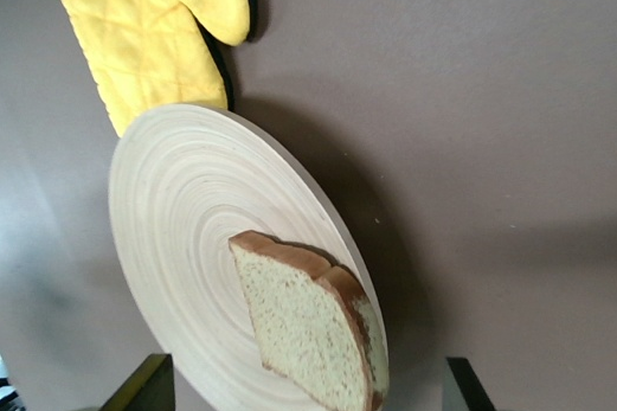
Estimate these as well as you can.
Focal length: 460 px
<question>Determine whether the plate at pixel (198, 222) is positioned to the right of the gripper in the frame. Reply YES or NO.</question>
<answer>NO</answer>
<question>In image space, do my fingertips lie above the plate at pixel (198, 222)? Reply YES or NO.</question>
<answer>NO.</answer>
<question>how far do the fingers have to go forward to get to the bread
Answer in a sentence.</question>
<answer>Along where the gripper points, the separation between its tips and the bread is 0.137 meters.</answer>
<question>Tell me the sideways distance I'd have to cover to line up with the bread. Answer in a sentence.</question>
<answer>With respect to the gripper tips, the lateral displacement of the bread is 0.009 meters to the left.</answer>
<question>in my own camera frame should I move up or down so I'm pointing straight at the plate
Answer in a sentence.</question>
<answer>For pointing at the plate, the required shift in the wrist image is up.</answer>
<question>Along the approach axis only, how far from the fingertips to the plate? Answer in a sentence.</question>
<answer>Counting only the direction the gripper points, the plate is ahead of the jaw tips by 0.250 meters.</answer>
